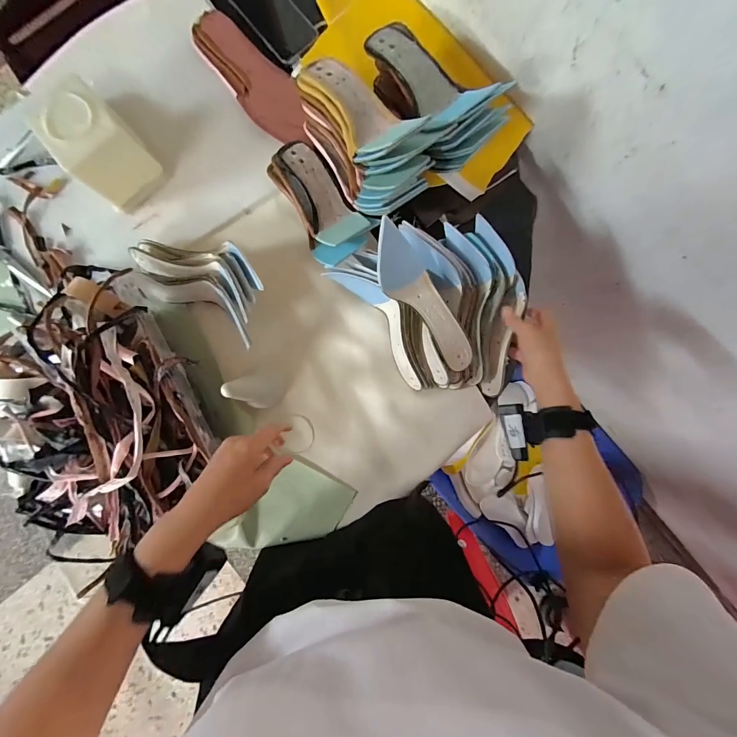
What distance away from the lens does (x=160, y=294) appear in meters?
0.53

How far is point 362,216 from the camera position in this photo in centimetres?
54.8

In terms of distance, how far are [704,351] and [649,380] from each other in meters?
0.20

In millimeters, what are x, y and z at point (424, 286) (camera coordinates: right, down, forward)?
(79, -114, 494)

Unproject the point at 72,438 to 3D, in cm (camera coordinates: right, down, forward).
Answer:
(-39.6, 9.3, 47.3)

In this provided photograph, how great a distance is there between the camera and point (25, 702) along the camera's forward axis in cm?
23.8

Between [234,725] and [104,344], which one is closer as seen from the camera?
[234,725]

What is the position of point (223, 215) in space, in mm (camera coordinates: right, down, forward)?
(-241, -253, 585)

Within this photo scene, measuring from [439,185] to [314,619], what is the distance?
597 mm

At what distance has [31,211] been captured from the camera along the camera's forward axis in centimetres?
58.7

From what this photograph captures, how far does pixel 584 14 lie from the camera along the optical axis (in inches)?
15.75

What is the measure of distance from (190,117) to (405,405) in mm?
593

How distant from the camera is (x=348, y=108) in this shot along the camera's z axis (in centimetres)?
45.5

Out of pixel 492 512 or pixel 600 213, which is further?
pixel 492 512

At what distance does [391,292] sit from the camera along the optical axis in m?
0.47

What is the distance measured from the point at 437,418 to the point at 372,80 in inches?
21.41

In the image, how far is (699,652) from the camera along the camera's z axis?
0.20 m

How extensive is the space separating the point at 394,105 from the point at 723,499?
1091 mm

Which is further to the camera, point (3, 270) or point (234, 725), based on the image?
point (3, 270)

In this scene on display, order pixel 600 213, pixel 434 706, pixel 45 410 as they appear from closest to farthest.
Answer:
1. pixel 434 706
2. pixel 45 410
3. pixel 600 213

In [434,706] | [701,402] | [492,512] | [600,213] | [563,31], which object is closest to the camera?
[434,706]

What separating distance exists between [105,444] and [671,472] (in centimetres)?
124.3

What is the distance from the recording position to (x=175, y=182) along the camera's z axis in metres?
0.59
